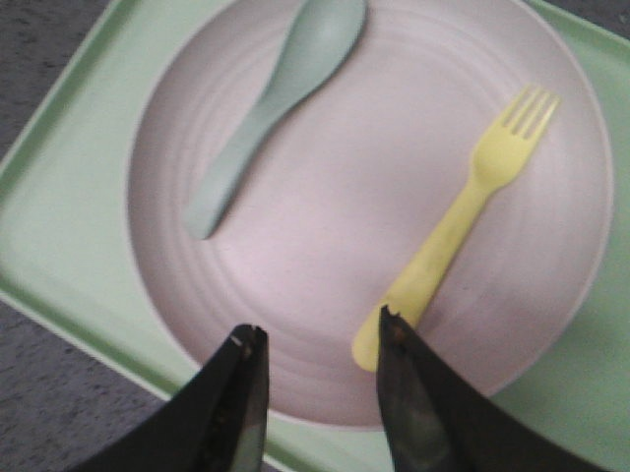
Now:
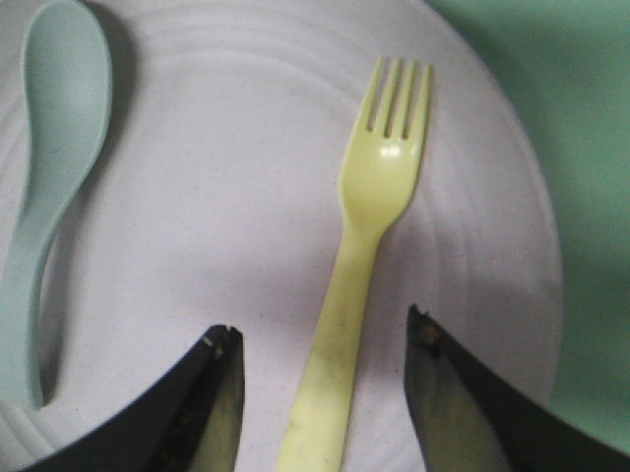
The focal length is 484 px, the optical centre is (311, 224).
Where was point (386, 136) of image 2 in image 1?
[513, 134]
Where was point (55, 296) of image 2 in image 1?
[247, 164]
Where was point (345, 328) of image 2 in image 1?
[448, 244]
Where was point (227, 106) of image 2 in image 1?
[412, 82]
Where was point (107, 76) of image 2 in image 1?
[343, 37]
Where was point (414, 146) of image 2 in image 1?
[529, 145]
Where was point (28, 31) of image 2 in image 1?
out of view
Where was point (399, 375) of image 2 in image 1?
[469, 292]
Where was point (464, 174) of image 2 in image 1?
[556, 173]
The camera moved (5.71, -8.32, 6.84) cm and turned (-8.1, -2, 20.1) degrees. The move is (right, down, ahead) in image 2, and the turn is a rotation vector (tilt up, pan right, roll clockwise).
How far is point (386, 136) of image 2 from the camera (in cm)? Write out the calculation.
In image 1: (513, 134)
Lens distortion: small
Corrected for the turn = (513, 134) rotated by (8.1, 2, -20.1) degrees = (485, -12)
Shift in y = -12 - 136 = -148 px
Pixels from centre = -12 - 224 = -236 px
Depth = (focal length × move down - pixels from centre × move ahead) / shift = (484 × (-8.32) - (-236) × 6.84) / (-148) = (-4026.88 - (-1614.24)) / (-148) = -2412.64 / (-148) = 16.3 cm
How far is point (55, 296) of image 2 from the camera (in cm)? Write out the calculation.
In image 1: (247, 164)
Lens distortion: small
Corrected for the turn = (247, 164) rotated by (8.1, 2, -20.1) degrees = (233, 118)
Shift in x = 233 - 55 = 178 px
Pixels from centre = 233 - 311 = -78 px
Depth = (focal length × move right - pixels from centre × move ahead) / shift = (484 × 5.71 - (-78) × 6.84) / 178 = (2763.64 - (-533.52)) / 178 = 3297.16 / 178 = 18.5 cm
